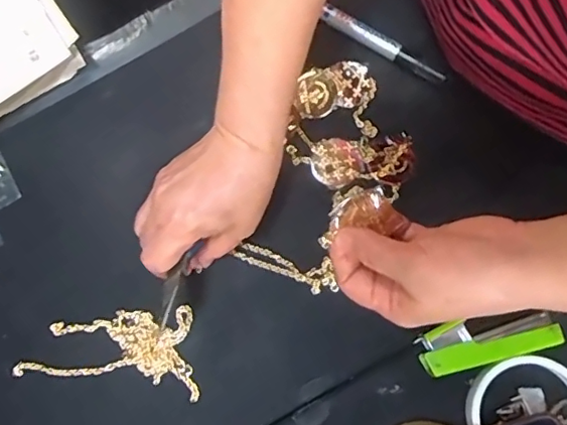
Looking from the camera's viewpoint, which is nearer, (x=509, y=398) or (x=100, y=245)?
(x=509, y=398)

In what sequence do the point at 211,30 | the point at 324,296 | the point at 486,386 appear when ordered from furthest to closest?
the point at 211,30, the point at 324,296, the point at 486,386

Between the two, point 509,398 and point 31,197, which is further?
point 31,197

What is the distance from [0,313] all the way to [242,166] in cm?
23.9

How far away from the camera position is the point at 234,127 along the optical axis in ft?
1.239

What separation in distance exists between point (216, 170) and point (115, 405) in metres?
0.202

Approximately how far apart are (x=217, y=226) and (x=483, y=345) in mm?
214

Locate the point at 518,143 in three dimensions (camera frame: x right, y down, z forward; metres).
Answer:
(0.199, -0.059, 0.479)

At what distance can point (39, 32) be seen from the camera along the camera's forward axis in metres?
0.476

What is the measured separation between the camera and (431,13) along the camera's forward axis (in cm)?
44.6

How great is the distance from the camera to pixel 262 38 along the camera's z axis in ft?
1.115

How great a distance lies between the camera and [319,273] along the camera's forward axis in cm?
44.7

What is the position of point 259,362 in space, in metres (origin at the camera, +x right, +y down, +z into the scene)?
(-0.019, 0.117, 0.437)

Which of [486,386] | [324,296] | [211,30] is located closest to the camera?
[486,386]

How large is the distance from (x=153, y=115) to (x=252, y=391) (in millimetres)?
248

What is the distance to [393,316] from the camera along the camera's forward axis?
1.144 ft

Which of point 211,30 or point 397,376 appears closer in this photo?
point 397,376

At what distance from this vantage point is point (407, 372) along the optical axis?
1.399ft

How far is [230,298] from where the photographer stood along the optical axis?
44.7cm

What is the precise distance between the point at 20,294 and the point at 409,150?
0.339 meters

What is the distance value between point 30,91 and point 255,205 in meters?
0.230

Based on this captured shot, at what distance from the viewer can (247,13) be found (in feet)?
1.098

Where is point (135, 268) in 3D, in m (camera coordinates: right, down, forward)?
(-0.120, 0.045, 0.452)
